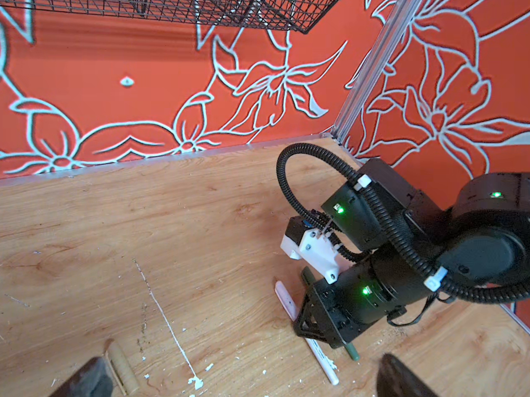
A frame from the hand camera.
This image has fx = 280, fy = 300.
[request] If the gripper slid straight sideways into the slim pink pen at (323, 362), which side of the slim pink pen at (323, 362), as the camera sees it, would take the hit, left or right?
[reply] Left.
[request] Should someone behind the camera, looking the same way, grab the short tan cap at (123, 369) with their right or left hand to avoid reaching across their body?
[reply] Left.
[request] A cursor meant for the slim pink pen at (323, 362) was placed on the short tan cap at (123, 369) by mistake. Which direction, as seen in this photo, corrects it: left or right?
[reply] Right.
